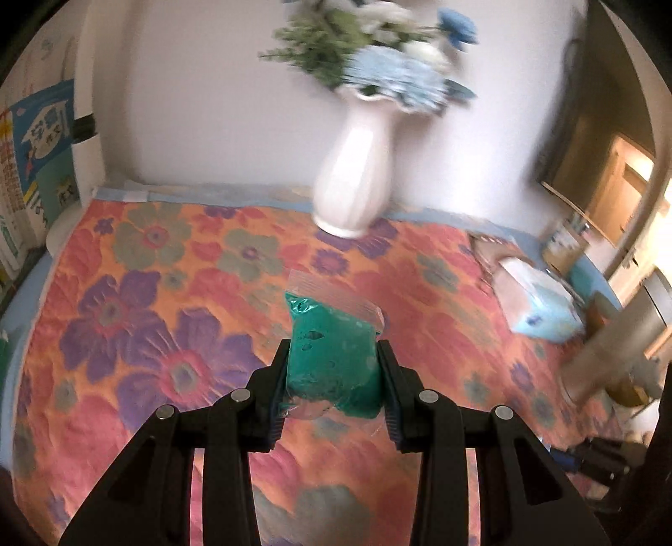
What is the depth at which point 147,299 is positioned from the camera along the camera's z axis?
0.179 meters

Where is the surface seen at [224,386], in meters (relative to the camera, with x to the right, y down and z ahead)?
(-0.073, 0.071, 0.154)

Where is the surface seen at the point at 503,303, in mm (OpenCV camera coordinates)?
(222, 29, 283)

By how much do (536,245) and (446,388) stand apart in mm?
597

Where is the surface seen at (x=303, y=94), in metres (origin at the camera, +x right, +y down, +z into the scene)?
(-0.039, -0.246, 0.275)

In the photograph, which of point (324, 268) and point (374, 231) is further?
point (374, 231)

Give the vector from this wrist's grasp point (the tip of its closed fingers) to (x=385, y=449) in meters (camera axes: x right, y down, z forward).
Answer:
(0.036, 0.081, 0.017)

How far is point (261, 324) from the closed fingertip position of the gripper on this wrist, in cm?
8.7

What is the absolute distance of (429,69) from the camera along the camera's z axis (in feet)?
0.574

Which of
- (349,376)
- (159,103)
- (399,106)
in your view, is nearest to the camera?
(349,376)

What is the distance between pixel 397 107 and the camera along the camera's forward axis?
199 mm

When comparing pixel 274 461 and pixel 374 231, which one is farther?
pixel 374 231

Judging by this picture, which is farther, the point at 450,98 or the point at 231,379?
the point at 450,98

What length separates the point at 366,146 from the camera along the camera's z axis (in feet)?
0.770

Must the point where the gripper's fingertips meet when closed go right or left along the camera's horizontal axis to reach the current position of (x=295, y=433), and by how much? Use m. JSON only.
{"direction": "left", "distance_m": 0.024}

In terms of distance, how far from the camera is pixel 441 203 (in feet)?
1.493

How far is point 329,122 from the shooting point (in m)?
0.311

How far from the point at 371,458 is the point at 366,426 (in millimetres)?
24

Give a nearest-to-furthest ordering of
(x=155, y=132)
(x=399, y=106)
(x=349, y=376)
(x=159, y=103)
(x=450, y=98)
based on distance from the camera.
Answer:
(x=349, y=376), (x=399, y=106), (x=159, y=103), (x=155, y=132), (x=450, y=98)

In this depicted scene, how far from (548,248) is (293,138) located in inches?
24.23

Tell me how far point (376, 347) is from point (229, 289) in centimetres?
15.1

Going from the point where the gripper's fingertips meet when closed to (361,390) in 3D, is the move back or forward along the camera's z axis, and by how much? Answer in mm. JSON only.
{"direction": "back", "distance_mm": 43}

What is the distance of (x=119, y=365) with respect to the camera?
0.438ft

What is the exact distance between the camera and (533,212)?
1.689 ft

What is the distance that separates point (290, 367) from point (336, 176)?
0.216 m

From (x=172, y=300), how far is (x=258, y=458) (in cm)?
14.1

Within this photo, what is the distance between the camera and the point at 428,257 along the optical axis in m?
0.321
